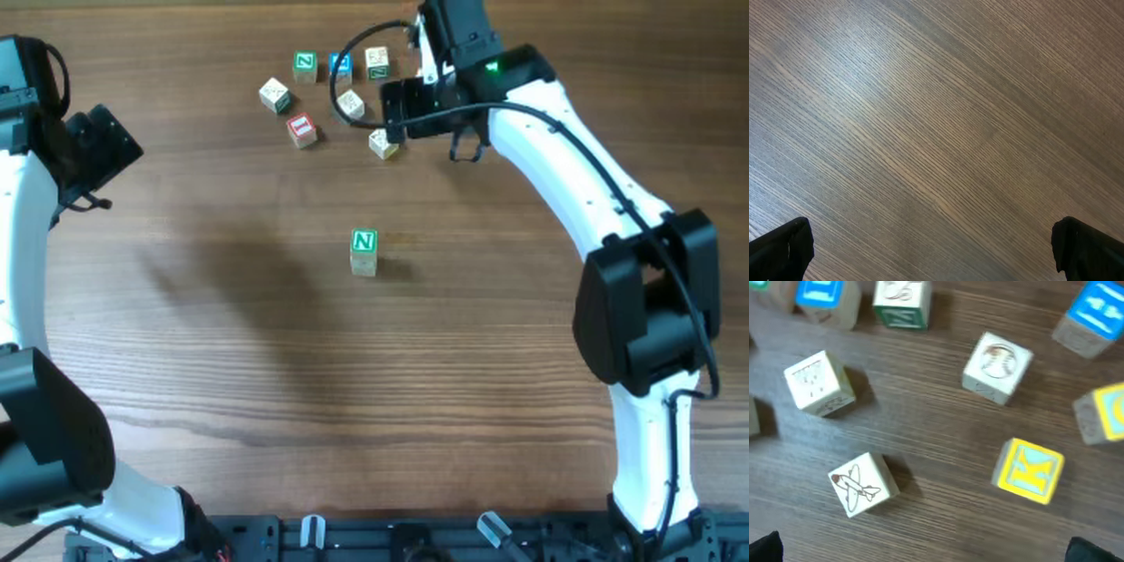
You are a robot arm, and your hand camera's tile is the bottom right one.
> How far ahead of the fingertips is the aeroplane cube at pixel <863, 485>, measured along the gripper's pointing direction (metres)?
Approximately 0.078 metres.
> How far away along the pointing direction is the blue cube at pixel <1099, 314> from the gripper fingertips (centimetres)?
Approximately 11.4 centimetres.
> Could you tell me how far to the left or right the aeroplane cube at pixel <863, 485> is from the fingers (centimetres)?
Left: 3.6 centimetres.
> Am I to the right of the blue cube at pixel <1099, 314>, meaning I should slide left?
No.
